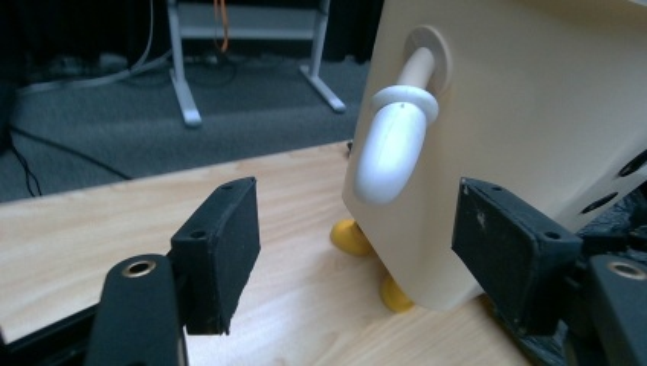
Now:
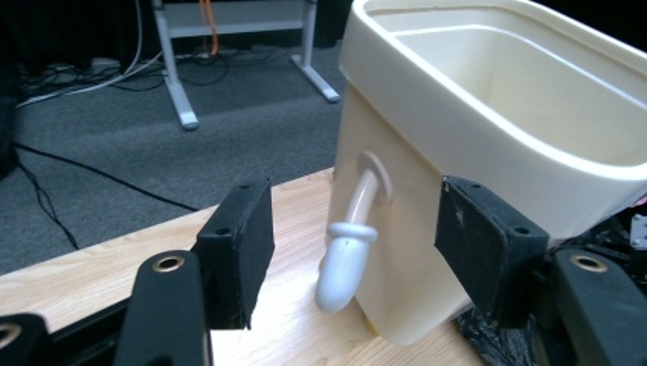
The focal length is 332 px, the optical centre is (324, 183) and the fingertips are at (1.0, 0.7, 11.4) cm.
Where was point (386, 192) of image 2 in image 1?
[447, 73]
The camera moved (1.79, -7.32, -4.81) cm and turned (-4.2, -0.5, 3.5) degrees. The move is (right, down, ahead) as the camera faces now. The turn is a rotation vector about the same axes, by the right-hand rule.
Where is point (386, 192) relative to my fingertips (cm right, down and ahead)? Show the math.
Match in image 1: (447, 73)
Lens distortion: small
Corrected for the turn = (447, 73) rotated by (4.2, 0.5, -3.5) degrees = (446, 37)
Shift in y = 37 - 192 = -155 px
Pixels from centre = 37 - 183 = -146 px
Depth = (focal length * move down - pixels from centre * move ahead) / shift = (332 * (-7.32) - (-146) * (-4.81)) / (-155) = (-2430.24 - 702.26) / (-155) = -3132.5 / (-155) = 20.2 cm
Right of the camera = (x - centre x) * depth / focal length = (386 - 324) * 20.2 / 332 = 3.8 cm
Down from the camera = (y - centre y) * depth / focal length = (192 - 183) * 20.2 / 332 = 0.5 cm
From the fingertips = (right, down, depth) - fingertips = (3.8, 0.5, 20.2) - (1.0, 0.7, 11.4) = (2.8, -0.2, 8.8) cm
Would closing now pinch that exact spot? no
